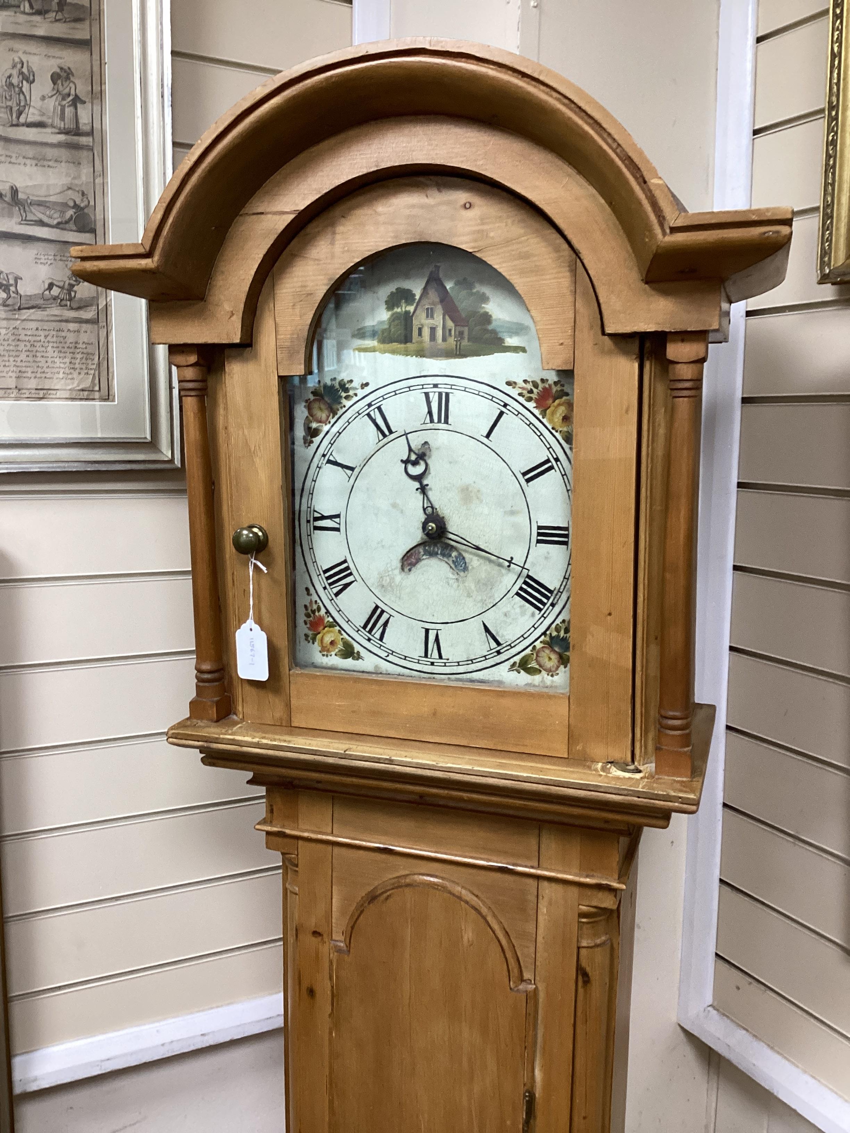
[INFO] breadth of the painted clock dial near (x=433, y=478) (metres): 0.280
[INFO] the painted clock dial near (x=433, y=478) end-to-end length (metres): 0.442
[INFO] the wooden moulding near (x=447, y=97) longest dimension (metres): 0.656
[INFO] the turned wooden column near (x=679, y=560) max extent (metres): 0.420
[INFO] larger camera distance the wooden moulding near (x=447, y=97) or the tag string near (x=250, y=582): tag string
